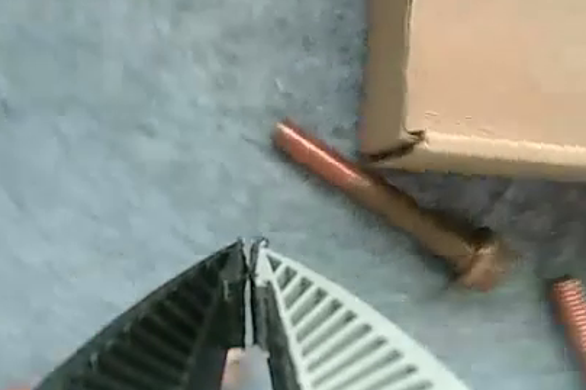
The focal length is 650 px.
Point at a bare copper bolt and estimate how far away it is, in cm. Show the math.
Position in the image: (477, 255)
Opposite edges: (308, 133), (501, 276)
Size in the image = √((501 − 308)² + (276 − 133)²) = 240 px
Actual size ≈ 7.3 cm
Depth = focal length × actual size / size in the image = 650 × 7.3 / 240 = 19.8 cm
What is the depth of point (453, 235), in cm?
19.4
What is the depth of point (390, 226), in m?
0.199
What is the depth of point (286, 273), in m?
0.123
